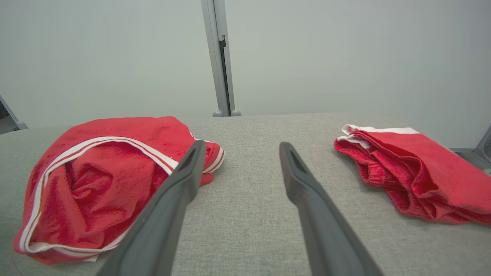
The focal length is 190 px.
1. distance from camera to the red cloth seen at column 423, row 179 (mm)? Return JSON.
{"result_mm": 173}
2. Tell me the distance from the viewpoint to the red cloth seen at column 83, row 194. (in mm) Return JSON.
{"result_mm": 171}
